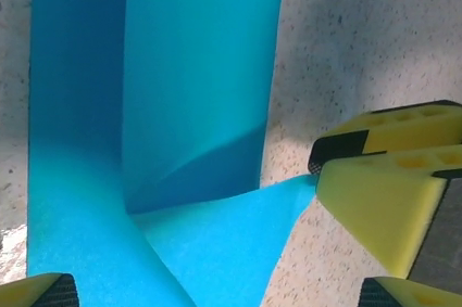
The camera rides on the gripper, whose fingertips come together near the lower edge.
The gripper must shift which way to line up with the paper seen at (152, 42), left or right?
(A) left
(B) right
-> A
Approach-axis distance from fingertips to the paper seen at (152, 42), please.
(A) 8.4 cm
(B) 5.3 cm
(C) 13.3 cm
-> B
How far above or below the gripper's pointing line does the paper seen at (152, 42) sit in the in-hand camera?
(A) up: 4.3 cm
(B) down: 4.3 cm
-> A
